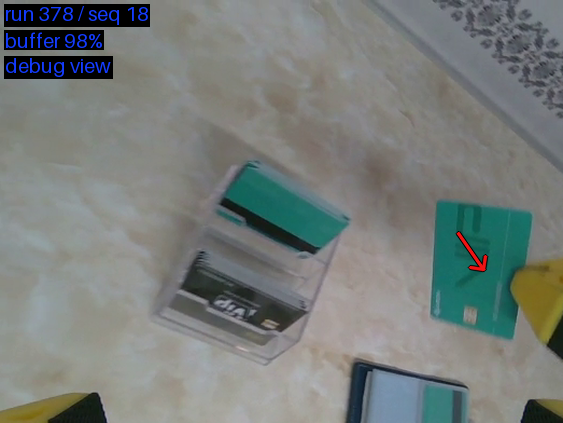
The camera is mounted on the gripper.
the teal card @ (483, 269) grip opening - 4.7 cm.
